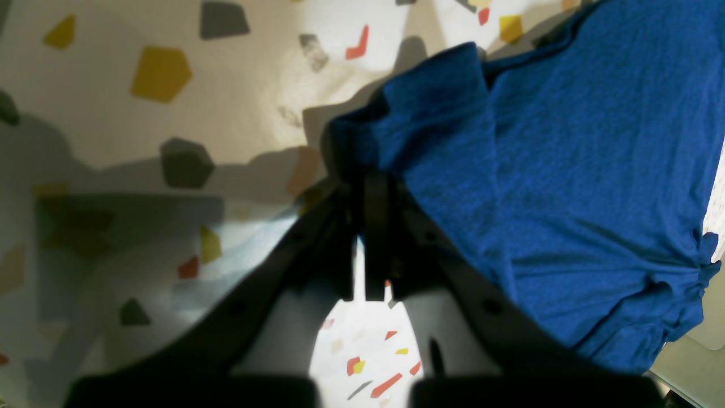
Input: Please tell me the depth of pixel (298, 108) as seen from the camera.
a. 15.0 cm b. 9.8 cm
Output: b.
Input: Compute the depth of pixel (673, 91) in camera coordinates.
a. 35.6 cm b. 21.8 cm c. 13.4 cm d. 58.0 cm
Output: b.
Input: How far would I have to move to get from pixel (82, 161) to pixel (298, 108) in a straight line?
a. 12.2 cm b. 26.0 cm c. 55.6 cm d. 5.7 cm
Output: d.
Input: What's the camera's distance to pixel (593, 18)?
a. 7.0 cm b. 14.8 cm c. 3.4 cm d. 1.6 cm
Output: b.
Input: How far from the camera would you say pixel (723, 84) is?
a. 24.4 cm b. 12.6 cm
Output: a.
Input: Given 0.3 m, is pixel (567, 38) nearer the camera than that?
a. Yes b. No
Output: a.
